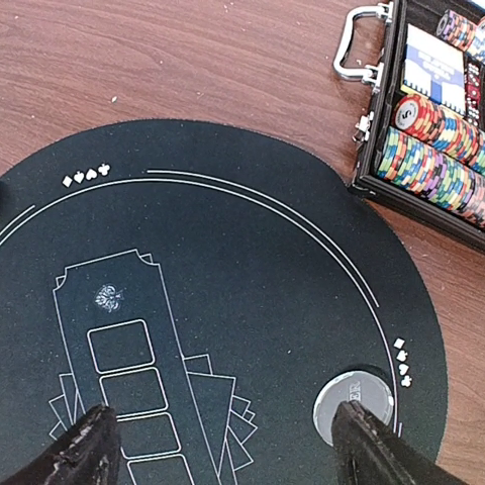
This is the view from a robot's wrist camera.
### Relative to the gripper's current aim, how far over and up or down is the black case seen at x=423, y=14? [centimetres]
21.8 cm to the right, then 20.3 cm up

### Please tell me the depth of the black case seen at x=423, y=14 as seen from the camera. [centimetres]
about 27.1 cm

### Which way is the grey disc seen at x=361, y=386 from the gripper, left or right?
right

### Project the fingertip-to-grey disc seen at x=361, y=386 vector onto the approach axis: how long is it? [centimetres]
about 9.8 cm

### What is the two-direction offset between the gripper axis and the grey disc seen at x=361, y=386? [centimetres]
10.1 cm to the right, then 10.0 cm down

